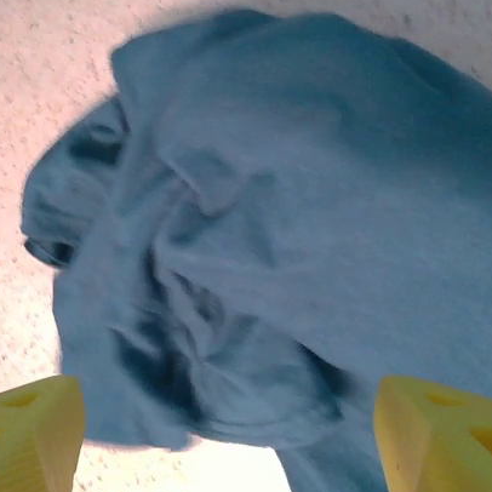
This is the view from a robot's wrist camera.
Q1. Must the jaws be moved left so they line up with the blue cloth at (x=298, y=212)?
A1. no

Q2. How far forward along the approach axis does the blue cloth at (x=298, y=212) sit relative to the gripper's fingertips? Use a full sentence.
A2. The blue cloth at (x=298, y=212) lies ahead of the gripper tips, along the gripper axis, by 11.5 centimeters.

